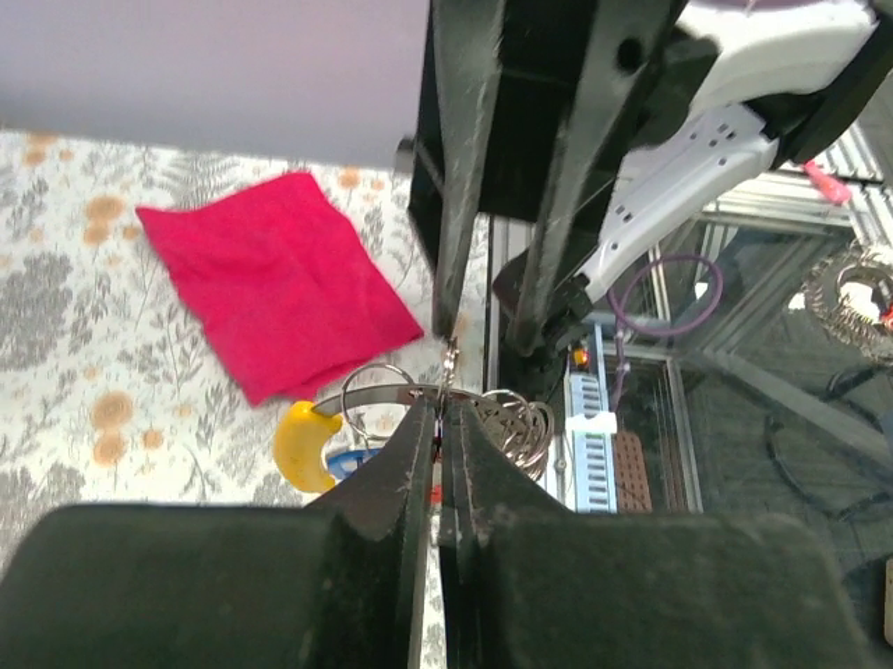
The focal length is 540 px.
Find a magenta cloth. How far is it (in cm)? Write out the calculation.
Position in the image: (289, 298)
Edges: (201, 320), (352, 226)
Apparent size = sqrt((352 - 201)**2 + (320 - 226)**2) = 178 px
Actual size ~ 20.4 cm
Distance = focal length * actual size / apparent size = 540 * 20.4 / 178 = 61.9 cm
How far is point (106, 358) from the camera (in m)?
0.558
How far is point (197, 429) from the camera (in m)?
0.527
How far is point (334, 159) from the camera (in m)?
0.788
